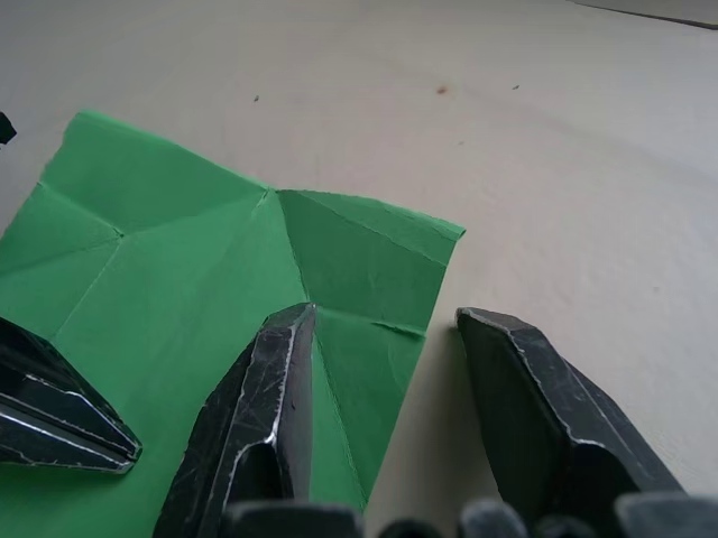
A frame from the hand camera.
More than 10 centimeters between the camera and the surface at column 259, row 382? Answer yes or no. no
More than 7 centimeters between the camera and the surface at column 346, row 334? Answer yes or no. yes
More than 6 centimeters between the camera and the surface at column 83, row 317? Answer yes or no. yes
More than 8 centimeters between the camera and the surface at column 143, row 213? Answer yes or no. yes
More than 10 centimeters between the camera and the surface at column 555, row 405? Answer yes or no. no
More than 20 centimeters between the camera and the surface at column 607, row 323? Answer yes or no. no
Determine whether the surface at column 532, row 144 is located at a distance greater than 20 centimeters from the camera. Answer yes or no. no
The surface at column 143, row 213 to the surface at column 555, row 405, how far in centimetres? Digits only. 13.7
